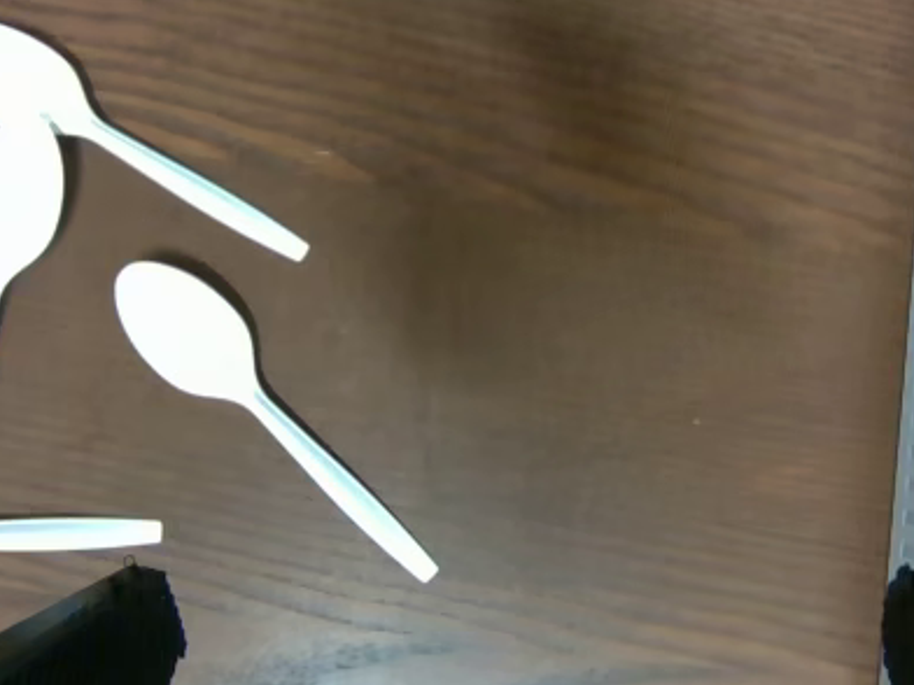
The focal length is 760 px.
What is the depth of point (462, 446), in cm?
30.9
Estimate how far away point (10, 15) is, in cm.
31.6
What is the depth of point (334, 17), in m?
0.329
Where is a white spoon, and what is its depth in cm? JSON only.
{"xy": [180, 320], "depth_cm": 30.1}
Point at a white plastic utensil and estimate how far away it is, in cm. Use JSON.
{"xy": [15, 180], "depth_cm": 29.9}
